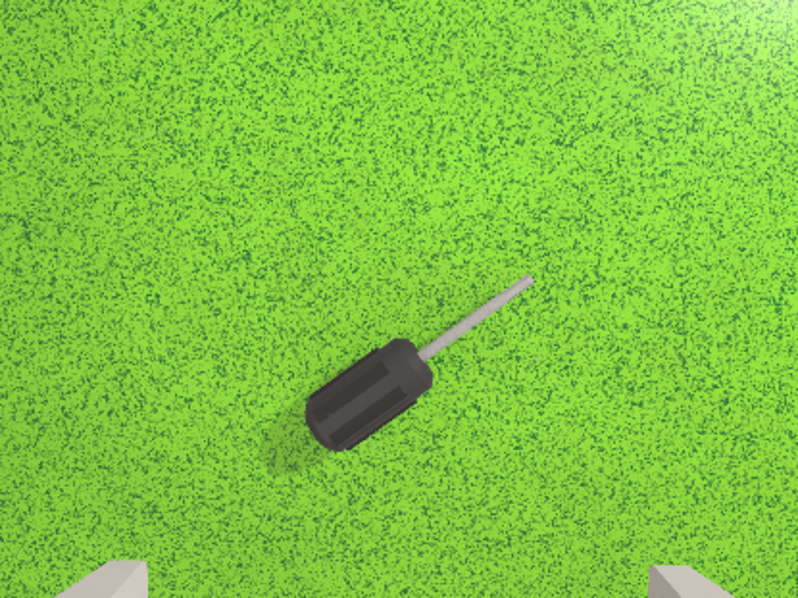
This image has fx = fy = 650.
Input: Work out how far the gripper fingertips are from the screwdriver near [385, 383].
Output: Around 106 mm
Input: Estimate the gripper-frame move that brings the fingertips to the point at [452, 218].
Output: Right: 19 mm, then up: 63 mm, then forward: 126 mm
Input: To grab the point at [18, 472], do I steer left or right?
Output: Left
